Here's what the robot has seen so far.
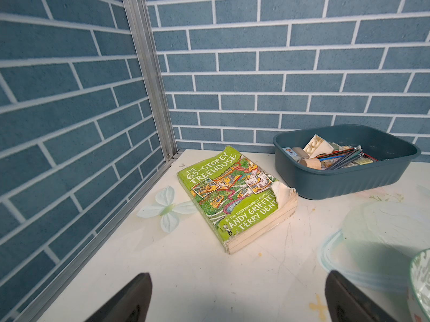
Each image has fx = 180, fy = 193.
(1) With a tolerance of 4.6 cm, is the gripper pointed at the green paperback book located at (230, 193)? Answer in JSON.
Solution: {"answer": false}
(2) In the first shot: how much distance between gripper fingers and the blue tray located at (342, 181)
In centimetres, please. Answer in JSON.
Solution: {"answer_cm": 26.6}
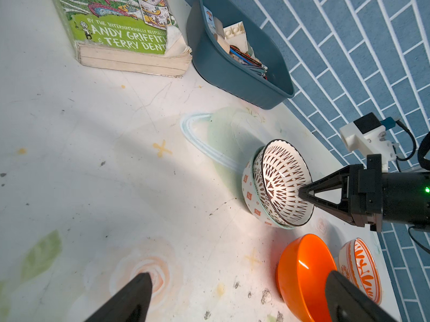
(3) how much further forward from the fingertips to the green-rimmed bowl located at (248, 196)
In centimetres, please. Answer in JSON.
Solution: {"answer_cm": 13.8}
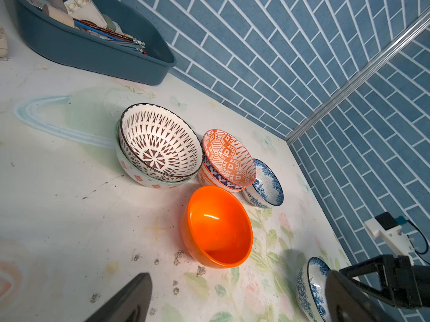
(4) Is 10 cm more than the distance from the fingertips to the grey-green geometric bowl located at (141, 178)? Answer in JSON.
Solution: {"answer": false}
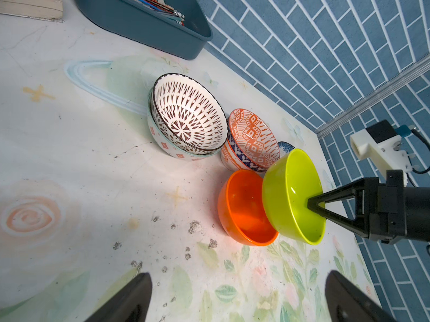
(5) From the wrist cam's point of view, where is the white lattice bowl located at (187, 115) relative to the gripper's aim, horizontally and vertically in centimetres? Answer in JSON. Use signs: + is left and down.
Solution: {"left_cm": 8.1, "down_cm": -3.3}
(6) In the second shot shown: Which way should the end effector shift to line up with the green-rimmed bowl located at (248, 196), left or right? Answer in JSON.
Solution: {"answer": "right"}
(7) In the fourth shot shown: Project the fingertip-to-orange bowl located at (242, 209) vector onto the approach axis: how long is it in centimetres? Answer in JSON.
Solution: {"answer_cm": 17.5}
